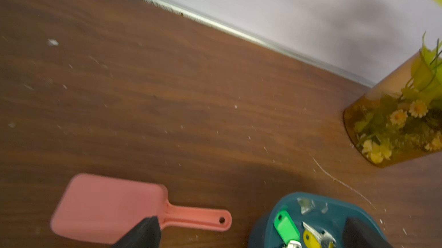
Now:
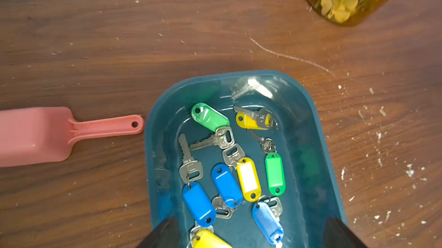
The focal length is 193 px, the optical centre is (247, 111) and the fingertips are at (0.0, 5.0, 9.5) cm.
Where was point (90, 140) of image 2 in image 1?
[177, 228]
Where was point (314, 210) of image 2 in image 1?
out of view
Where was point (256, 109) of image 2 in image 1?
[321, 232]
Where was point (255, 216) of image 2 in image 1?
out of view
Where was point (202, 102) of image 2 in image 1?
[286, 211]
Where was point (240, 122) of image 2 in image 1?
[307, 241]
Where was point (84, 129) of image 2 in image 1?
[175, 214]
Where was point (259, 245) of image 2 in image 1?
out of view
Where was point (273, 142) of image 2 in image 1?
out of view
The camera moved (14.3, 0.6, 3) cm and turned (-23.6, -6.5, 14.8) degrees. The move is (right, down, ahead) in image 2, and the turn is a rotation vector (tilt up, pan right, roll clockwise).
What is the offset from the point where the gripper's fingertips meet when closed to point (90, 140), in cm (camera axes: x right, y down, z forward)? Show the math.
Match in image 1: (177, 228)
Lens distortion: small
Without the rotation = (177, 228) rotated by (23.6, 6.5, -14.8) degrees = (226, 144)
Parallax in x = 226 − 90 = 136 px
Pixels from centre = 226 − 247 = -21 px
Depth = (focal length × move right − pixels from centre × move ahead) ÷ parallax = (193 × 14.3 − (-21) × 3) ÷ 136 = (2759.9 − (-63)) ÷ 136 = 2822.9 ÷ 136 = 20.8 cm
Right of the camera ≈ -17.0 cm
Down from the camera ≈ 2.9 cm
Offset = (right, down, depth) − fingertips = (-17.0, 2.9, 20.8) − (0.0, 5.0, 9.5) = (-17.0, -2.1, 11.3) cm
Is that point where the fingertips would close? no
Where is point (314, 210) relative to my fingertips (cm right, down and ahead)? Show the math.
Match in image 1: out of view, so can't triangulate
Estimated depth ≈ 21.6 cm
Right of the camera ≈ 7.5 cm
Down from the camera ≈ 10.3 cm
Offset = (right, down, depth) − fingertips = (7.5, 10.3, 21.6) − (0.0, 5.0, 9.5) = (7.5, 5.3, 12.1) cm
Is that point where the fingertips would close? no
